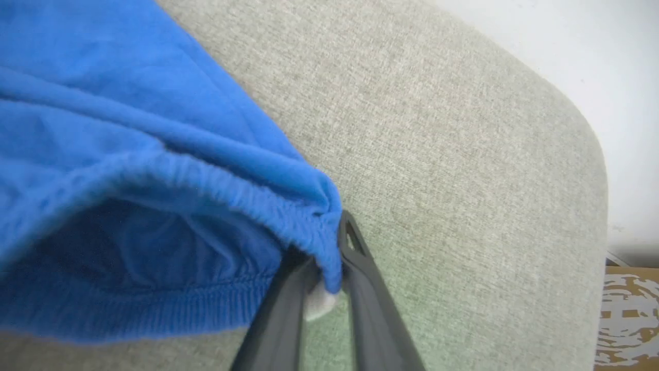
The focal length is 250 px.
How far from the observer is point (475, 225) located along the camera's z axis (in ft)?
0.452

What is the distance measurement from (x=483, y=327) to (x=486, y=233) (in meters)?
0.049

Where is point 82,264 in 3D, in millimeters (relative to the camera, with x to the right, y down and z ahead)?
(-89, 29, 88)

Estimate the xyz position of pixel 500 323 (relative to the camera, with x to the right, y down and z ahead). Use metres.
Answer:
(0.091, 0.073, 0.130)

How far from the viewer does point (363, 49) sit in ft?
0.458

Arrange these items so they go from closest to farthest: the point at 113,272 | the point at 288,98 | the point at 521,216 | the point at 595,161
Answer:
the point at 113,272 < the point at 288,98 < the point at 521,216 < the point at 595,161

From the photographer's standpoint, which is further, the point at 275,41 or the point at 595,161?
the point at 595,161

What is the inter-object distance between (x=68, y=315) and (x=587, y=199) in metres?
0.289

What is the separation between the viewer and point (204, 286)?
97 millimetres

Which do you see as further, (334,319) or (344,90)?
(344,90)

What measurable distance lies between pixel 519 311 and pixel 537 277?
0.025 m

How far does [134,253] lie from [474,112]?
187 millimetres

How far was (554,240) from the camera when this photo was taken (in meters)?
0.153

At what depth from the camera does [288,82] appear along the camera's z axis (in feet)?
0.405

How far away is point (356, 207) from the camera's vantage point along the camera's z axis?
4.74 inches

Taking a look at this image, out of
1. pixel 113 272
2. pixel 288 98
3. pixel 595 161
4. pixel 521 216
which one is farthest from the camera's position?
pixel 595 161

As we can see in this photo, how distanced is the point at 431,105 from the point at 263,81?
0.094 metres

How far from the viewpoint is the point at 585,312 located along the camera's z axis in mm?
151

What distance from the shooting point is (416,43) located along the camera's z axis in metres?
0.152

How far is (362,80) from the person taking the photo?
0.444ft

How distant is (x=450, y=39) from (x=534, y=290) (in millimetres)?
162

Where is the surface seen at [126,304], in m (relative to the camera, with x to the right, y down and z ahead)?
(-0.073, 0.044, 0.089)

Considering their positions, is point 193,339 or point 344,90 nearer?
point 193,339
